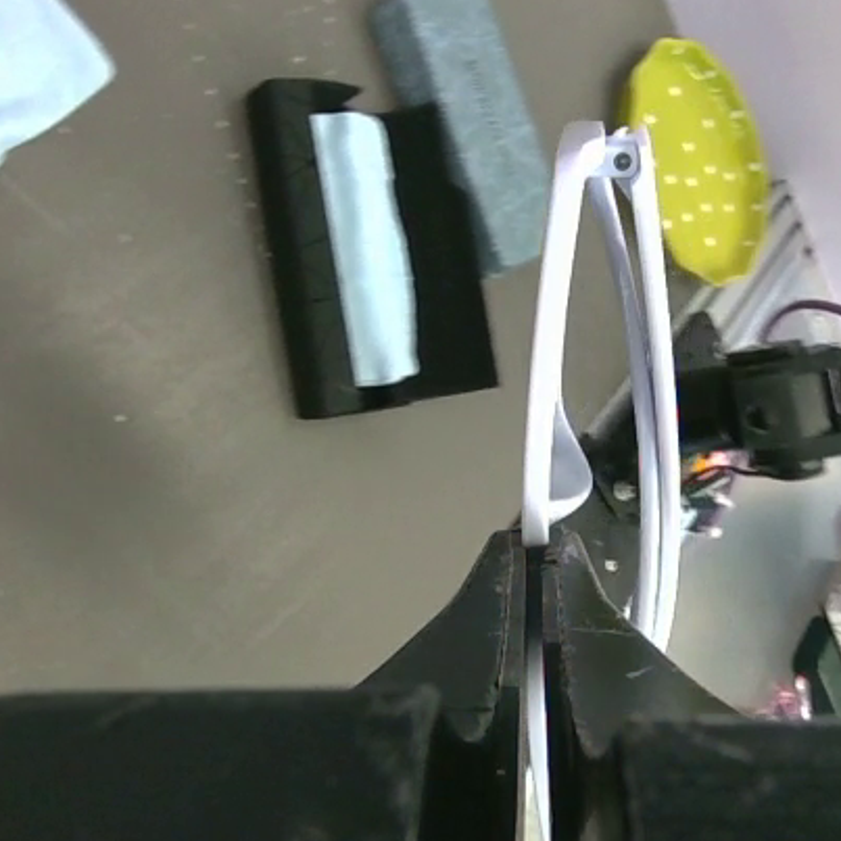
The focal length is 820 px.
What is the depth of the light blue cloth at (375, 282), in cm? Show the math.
Actual size ≈ 14.2 cm
Opposite edges: (346, 114), (392, 381)
Size in pixels = sqrt((392 - 346)^2 + (381 - 114)^2) = 271 px
Distance from the camera = focal length * actual size / size in pixels = 820 * 14.2 / 271 = 43.0 cm
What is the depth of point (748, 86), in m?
0.73
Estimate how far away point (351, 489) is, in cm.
42.9
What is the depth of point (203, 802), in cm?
3.1
